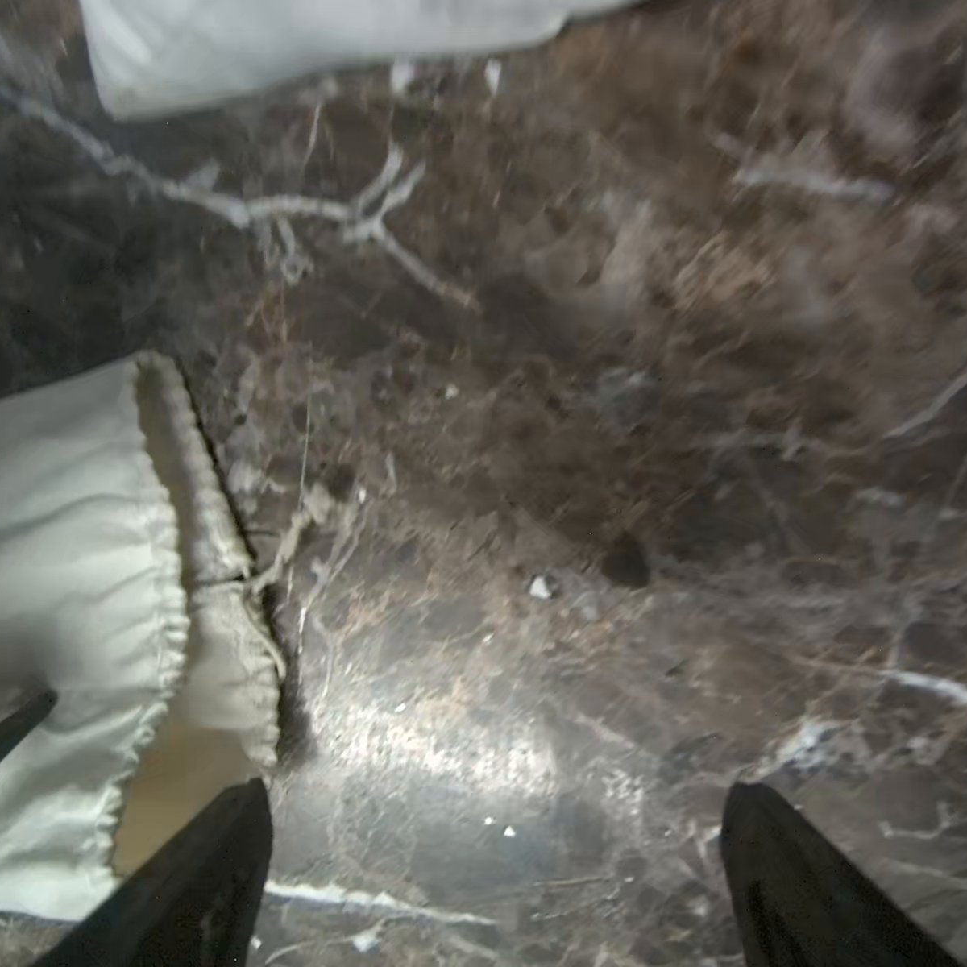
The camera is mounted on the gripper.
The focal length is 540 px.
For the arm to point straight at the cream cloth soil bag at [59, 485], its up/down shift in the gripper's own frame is 0.3 inches up.
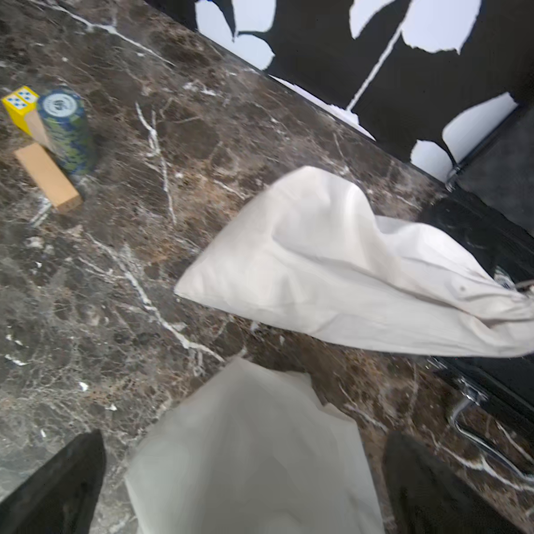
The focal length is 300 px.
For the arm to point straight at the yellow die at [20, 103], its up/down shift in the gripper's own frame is 3.9 inches up.
